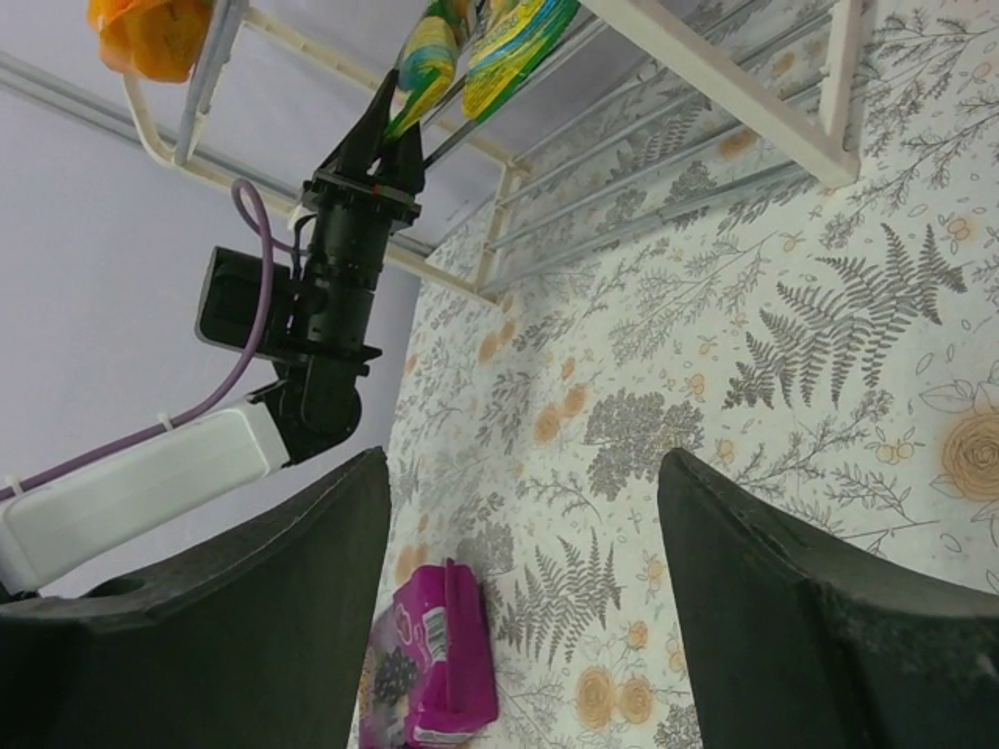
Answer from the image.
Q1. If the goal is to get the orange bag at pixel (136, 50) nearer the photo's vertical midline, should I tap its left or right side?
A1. left

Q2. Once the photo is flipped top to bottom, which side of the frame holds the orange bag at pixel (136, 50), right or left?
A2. left

